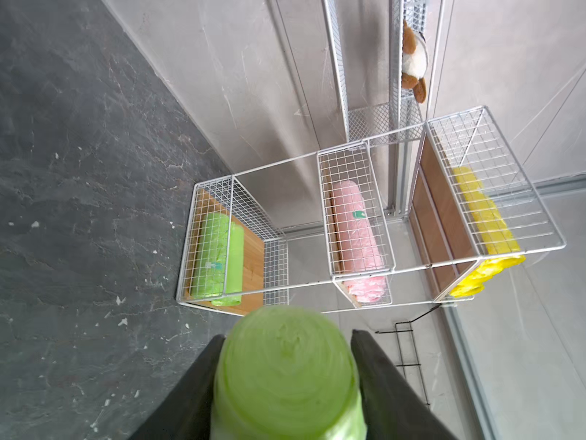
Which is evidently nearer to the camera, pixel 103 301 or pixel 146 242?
pixel 103 301

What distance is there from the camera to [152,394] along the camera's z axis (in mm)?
312

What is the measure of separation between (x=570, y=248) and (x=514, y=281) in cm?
16.6

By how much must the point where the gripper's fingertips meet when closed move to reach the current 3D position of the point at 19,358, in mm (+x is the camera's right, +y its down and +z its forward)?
(-223, 59, 106)

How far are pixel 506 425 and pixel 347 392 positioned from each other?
741 millimetres

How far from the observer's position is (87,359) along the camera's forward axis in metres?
0.249

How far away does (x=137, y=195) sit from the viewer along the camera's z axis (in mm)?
334

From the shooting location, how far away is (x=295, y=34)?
1.293 ft

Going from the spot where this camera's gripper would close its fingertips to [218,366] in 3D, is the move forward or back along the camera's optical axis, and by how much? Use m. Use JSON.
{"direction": "back", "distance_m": 0.020}

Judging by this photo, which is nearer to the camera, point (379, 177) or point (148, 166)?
point (148, 166)

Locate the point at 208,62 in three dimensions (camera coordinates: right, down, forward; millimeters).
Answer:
(-149, -261, 423)

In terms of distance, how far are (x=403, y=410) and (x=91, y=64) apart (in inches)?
16.89

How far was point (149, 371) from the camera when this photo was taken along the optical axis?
314 mm

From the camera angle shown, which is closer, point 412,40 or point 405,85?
point 412,40

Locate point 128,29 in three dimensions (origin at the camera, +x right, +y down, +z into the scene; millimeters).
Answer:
(-253, -275, 365)

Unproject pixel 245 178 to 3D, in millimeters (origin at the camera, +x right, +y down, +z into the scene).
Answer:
(-132, -110, 675)

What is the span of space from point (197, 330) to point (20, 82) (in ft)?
1.180

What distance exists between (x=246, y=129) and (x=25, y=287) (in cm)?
43.1

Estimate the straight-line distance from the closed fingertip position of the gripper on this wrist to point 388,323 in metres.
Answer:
0.704

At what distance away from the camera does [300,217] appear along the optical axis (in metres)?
0.858

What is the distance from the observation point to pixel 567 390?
21.31 inches

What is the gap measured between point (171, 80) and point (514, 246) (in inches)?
22.31

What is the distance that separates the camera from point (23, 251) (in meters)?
0.213

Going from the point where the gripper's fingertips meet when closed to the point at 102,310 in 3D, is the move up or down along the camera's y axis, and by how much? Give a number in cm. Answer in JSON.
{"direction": "down", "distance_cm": 4.5}

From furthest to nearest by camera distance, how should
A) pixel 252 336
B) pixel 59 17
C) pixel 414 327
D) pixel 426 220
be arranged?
pixel 414 327 → pixel 426 220 → pixel 59 17 → pixel 252 336

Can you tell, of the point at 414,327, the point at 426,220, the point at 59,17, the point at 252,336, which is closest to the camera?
the point at 252,336

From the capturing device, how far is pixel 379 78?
1.496 ft
